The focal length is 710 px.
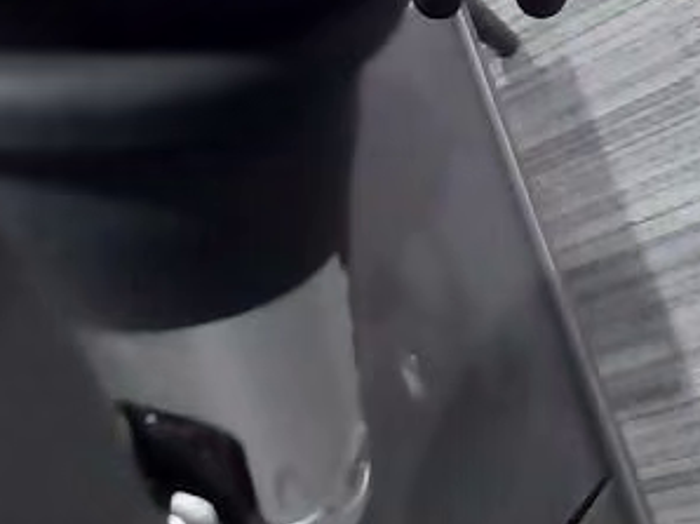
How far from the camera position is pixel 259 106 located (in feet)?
0.192

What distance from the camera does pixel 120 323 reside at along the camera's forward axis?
0.071m

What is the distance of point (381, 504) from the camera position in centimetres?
20.1

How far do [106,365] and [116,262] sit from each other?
0.018 m

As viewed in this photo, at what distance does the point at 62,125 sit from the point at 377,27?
2.8 cm

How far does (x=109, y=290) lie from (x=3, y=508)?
0.222ft

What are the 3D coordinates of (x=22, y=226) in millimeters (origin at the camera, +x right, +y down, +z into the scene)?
(-29, -3, 67)

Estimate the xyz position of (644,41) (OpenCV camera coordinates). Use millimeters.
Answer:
(253, -189, 568)

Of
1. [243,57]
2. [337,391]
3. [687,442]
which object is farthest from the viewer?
[687,442]

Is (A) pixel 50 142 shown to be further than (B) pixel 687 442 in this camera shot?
No

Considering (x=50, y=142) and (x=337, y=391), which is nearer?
(x=50, y=142)

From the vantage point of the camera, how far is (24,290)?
132 mm

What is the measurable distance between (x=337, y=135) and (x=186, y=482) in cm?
5.2

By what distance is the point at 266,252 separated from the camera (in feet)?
0.226

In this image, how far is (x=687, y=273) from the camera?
56.1 centimetres

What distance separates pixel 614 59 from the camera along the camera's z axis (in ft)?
1.913

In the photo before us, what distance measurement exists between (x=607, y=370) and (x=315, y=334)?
572mm

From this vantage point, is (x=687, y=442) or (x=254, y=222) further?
(x=687, y=442)

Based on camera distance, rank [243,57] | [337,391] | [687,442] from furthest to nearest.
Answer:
[687,442], [337,391], [243,57]

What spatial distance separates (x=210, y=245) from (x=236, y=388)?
23 millimetres

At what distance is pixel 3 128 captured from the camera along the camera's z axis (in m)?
0.058

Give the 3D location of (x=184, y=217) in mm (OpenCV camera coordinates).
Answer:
(-14, -4, 63)

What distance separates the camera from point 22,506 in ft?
0.394
